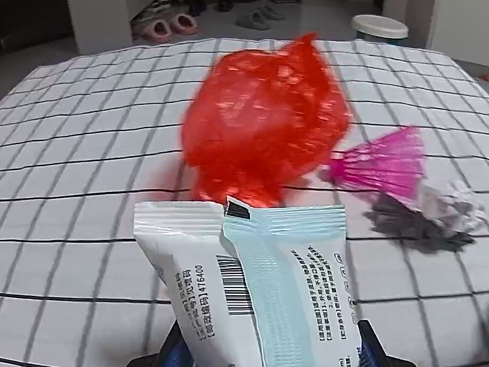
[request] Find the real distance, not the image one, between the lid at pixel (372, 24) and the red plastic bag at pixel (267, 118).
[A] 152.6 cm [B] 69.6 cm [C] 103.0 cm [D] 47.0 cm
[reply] [A]
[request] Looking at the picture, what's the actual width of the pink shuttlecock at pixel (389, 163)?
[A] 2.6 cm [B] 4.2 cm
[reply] [B]
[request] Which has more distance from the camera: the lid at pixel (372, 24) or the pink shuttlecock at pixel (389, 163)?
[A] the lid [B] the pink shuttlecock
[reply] [A]
